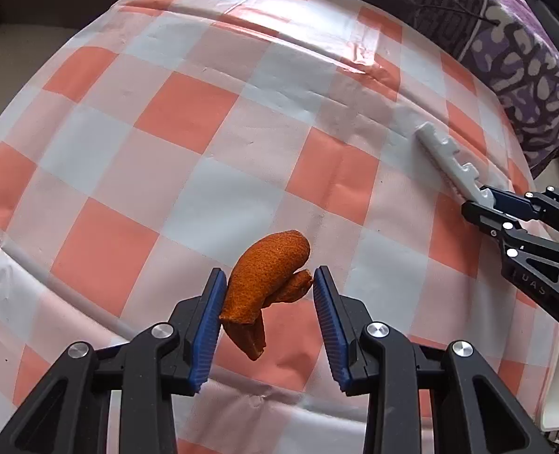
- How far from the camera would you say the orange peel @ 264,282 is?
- Roughly 0.100 metres
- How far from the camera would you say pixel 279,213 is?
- Roughly 0.173 metres
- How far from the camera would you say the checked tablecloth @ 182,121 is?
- Roughly 0.176 metres
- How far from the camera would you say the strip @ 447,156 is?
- Roughly 0.195 metres
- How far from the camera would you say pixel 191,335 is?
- Roughly 0.074 metres
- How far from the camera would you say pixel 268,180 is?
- Roughly 0.178 metres
